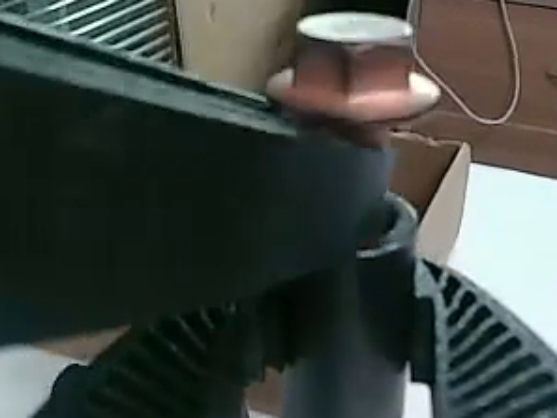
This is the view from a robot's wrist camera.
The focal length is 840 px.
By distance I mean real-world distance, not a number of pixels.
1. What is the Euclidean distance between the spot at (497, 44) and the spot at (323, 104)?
Close to 1200 millimeters.
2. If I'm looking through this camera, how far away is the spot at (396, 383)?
I'd estimate 136 millimeters.
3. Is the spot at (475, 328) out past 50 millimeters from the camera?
yes
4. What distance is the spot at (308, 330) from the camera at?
Approximately 130 millimeters.
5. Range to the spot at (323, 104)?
112 millimeters or so.
